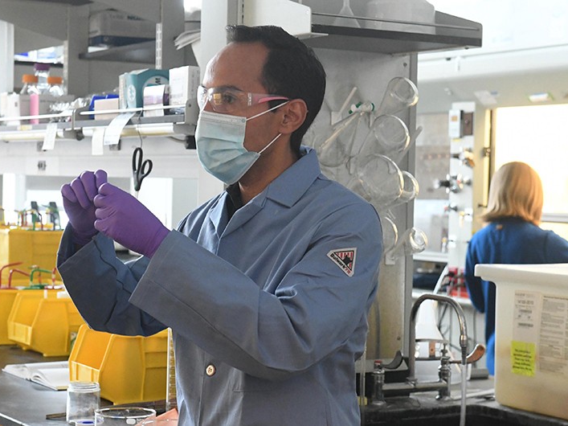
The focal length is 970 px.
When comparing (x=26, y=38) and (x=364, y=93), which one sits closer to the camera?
(x=364, y=93)

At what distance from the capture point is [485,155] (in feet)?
18.6

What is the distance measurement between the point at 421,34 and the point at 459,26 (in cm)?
14

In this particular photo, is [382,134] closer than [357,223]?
No

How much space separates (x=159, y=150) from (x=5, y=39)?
1.20m

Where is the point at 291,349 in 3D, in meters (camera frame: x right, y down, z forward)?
(0.01, 0.20, 1.44)

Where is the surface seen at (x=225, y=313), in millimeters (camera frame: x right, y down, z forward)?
(-85, 146, 1405)

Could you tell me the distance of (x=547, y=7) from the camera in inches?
199

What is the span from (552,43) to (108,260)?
382 cm

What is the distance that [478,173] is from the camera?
5669 mm

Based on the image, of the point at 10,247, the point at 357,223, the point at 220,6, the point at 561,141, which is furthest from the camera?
the point at 561,141

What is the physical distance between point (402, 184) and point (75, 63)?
65.3 inches

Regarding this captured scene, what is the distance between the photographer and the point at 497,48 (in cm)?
531

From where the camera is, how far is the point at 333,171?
259 centimetres

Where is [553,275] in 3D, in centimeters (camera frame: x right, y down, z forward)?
(67, 15, 240)

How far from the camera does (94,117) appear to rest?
3.03 meters

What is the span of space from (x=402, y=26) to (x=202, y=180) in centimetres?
68

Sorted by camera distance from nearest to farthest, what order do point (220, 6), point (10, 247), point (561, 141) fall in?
point (220, 6) → point (10, 247) → point (561, 141)

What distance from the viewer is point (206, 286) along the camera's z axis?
141cm

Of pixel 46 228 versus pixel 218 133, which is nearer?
pixel 218 133

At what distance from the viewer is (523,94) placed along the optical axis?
534cm

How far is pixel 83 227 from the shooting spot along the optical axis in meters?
1.71

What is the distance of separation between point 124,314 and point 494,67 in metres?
3.92
